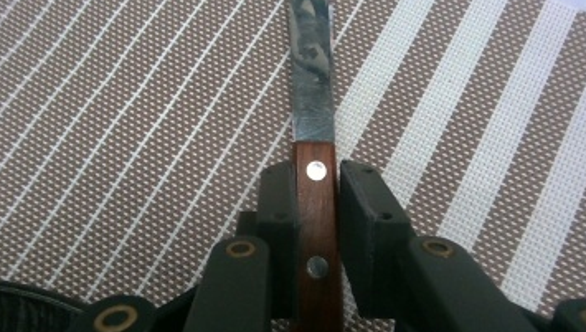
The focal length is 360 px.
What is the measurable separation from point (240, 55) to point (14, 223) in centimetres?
9.3

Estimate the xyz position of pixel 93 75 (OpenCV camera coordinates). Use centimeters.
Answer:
(-7.1, -3.2, 12.5)

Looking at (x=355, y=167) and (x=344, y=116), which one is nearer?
(x=355, y=167)

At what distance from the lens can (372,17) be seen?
0.425 feet

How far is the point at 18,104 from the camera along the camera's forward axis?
123 mm

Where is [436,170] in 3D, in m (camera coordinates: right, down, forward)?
(0.046, 0.002, 0.115)

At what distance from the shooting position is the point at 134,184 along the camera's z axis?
0.377 ft

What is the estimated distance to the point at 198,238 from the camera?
110 mm

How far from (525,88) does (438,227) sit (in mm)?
57

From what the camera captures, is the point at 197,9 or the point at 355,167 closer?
the point at 355,167

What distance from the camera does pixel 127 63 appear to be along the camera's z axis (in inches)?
4.96

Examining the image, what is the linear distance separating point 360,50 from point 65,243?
0.12 meters

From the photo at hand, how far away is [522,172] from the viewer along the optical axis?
0.376 ft

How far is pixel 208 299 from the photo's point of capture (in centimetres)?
5.6

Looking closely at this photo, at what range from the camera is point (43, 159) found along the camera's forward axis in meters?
0.12

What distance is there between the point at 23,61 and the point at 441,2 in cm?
15.3

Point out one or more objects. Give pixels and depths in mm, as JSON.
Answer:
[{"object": "striped placemat", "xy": [99, 98], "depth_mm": 123}, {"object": "knife", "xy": [314, 129], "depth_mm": 94}]
